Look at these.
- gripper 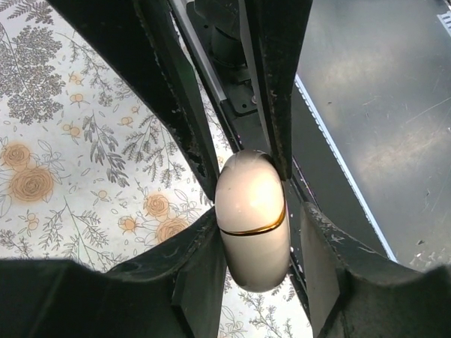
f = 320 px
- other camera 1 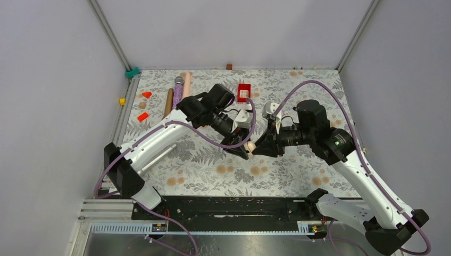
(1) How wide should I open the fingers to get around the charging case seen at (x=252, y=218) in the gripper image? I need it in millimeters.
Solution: 22 mm
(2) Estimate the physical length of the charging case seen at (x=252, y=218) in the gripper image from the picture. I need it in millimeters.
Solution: 49 mm
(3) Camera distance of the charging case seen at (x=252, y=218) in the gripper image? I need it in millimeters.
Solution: 99 mm
